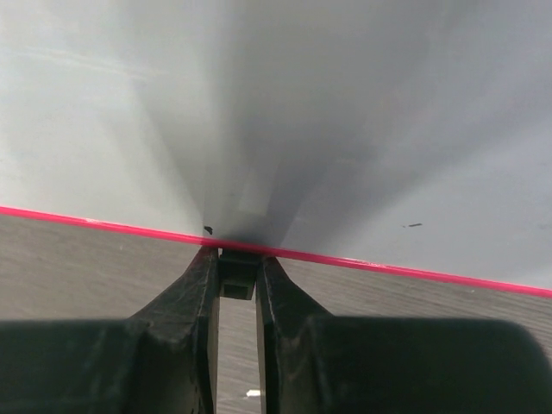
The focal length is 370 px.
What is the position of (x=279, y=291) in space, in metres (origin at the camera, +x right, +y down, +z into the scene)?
(0.001, 0.022, 0.097)

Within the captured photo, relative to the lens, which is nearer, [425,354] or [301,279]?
[425,354]

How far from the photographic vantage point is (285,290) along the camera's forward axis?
9.9 cm

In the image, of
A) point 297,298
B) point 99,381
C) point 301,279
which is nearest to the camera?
point 99,381

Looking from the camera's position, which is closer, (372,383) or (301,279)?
(372,383)

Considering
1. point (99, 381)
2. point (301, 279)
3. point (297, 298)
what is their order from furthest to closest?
point (301, 279), point (297, 298), point (99, 381)

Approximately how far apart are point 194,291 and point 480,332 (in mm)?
74

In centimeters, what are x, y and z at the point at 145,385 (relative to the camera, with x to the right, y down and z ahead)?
(-1.5, 2.1, 4.3)

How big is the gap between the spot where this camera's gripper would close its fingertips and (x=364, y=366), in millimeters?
119

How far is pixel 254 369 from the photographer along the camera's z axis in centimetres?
19.7

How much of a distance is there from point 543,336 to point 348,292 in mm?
98

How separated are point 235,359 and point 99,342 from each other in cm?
17.7

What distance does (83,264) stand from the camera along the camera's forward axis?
0.174 meters

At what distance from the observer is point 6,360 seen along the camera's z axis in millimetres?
30

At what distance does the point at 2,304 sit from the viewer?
0.598 feet

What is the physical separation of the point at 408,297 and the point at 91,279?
0.503 feet

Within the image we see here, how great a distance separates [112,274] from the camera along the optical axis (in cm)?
17.6

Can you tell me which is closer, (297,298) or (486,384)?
(486,384)

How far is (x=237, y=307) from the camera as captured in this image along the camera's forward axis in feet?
0.601

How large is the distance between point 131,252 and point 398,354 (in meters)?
0.160

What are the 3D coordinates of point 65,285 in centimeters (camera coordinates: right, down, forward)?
(-10.5, 4.0, 17.8)

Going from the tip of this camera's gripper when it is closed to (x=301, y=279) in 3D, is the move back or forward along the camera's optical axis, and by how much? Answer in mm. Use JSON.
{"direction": "forward", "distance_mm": 29}

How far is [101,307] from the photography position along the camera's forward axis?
18.3 cm

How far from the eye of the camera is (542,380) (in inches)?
1.27

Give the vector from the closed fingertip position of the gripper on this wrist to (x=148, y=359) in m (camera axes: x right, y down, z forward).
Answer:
(0.000, -0.002, -0.106)
